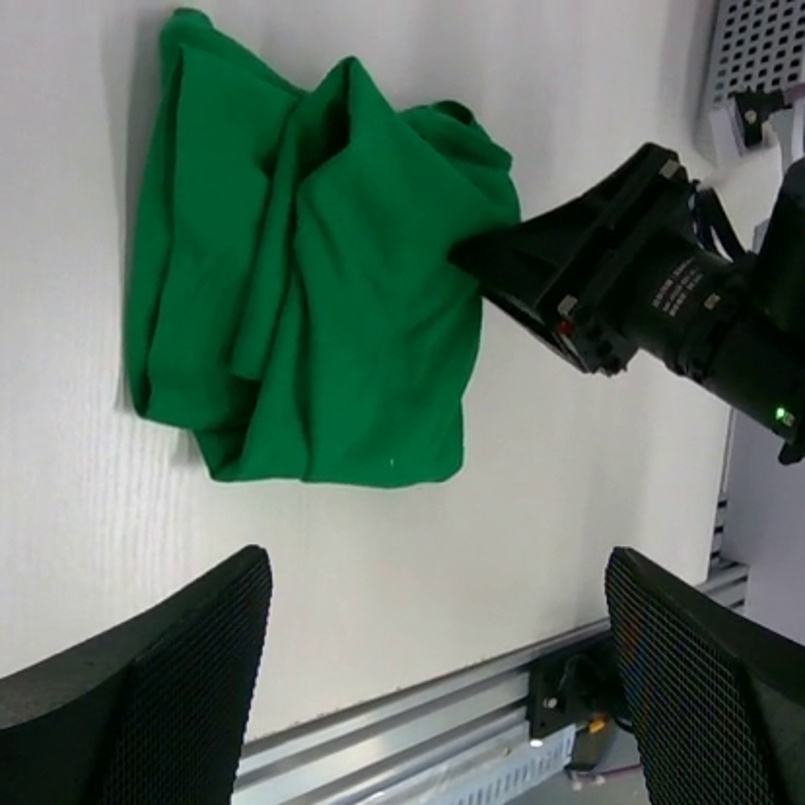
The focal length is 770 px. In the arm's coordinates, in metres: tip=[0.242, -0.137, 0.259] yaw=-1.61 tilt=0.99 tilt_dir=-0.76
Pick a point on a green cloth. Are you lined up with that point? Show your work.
Green cloth: at (306, 321)
Going straight down, the gripper lands at: (24, 433)
Offset right in the image ≈ 0.125 m
Offset up in the image ≈ 0.046 m
Image right, in the arm's axes = (cos(yaw), sin(yaw)) = (cos(-1.61), sin(-1.61)) = (-0.039, -0.999)
Image up, in the arm's axes = (-sin(yaw), cos(yaw)) = (0.999, -0.039)
Move = offset right × image right + offset up × image up = 0.125 × (-0.039, -0.999) + 0.046 × (0.999, -0.039) = (0.041, -0.127) m
New position = tip + move = (0.242, -0.137) + (0.041, -0.127) = (0.283, -0.264) m
Distance to move = √(0.041² + (-0.127)²) = 0.133 m
Lined up (within 0.02 m)? 0.133 ≥ 0.02, so no
